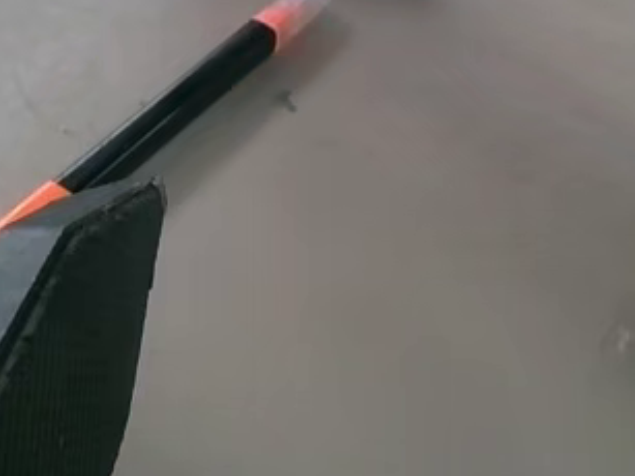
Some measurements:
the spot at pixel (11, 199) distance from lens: 19 cm
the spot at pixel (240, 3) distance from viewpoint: 25 cm
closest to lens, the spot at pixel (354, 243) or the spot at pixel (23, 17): the spot at pixel (354, 243)
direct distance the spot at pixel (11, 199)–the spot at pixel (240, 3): 10 cm
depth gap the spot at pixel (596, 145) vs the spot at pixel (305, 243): 4 cm
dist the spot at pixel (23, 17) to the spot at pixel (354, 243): 12 cm
